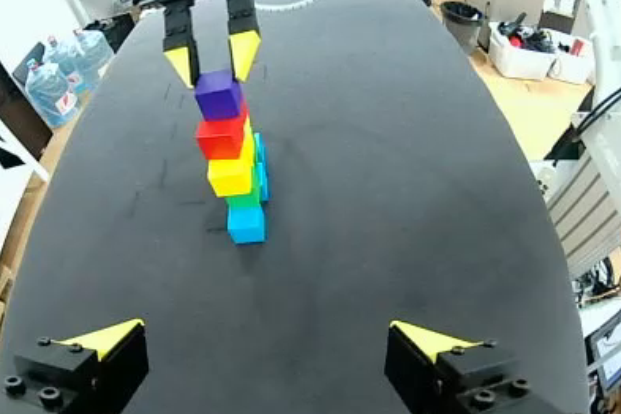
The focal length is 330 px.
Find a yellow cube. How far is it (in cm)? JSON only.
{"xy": [229, 174], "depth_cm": 27.0}
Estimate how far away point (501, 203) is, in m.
0.303
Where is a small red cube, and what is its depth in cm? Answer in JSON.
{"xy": [220, 138], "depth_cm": 25.7}
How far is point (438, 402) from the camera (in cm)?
6.5
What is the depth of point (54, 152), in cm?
175.5
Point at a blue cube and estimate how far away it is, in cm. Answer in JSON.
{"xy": [247, 228], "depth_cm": 31.2}
